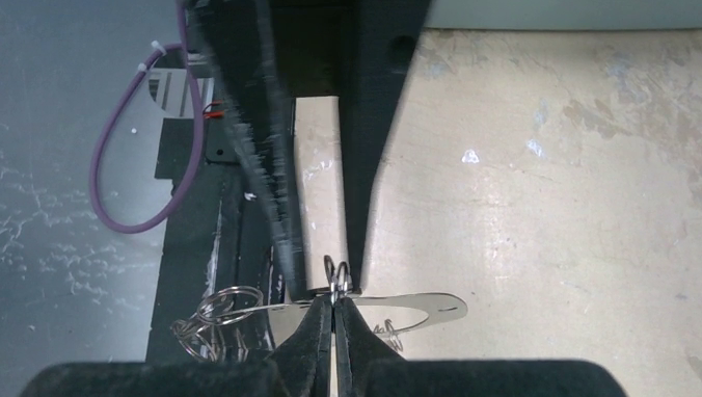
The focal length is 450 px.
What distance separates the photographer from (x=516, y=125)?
479mm

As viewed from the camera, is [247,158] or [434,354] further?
[434,354]

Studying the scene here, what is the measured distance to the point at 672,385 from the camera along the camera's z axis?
0.394 metres

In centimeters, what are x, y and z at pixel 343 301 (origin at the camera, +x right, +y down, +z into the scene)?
(-0.2, 3.0, 12.9)

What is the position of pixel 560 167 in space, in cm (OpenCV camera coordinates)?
(21.3, -3.1, 46.5)

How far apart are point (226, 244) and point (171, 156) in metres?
0.107

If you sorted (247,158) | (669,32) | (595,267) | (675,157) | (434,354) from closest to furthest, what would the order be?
(247,158) → (434,354) → (595,267) → (675,157) → (669,32)

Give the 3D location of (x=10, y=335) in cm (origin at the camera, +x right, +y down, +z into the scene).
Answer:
(-29.0, 11.6, 37.0)

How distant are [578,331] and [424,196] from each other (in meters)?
0.185

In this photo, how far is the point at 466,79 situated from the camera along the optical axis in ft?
1.627

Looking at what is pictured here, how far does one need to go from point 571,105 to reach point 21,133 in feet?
1.864

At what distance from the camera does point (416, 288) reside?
411 mm

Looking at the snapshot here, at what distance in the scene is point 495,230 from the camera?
436mm

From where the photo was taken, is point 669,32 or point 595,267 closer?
point 595,267

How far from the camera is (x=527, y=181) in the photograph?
45.7 centimetres

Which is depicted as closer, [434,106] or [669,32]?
[434,106]

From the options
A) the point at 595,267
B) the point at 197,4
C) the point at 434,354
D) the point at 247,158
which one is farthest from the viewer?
the point at 595,267

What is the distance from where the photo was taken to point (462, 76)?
1.631ft

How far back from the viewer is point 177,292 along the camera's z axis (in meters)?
0.392

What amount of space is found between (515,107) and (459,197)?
126 millimetres

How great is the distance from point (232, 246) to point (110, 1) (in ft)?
1.055

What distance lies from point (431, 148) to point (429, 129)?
0.070 feet

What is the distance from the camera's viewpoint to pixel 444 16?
1.601 feet
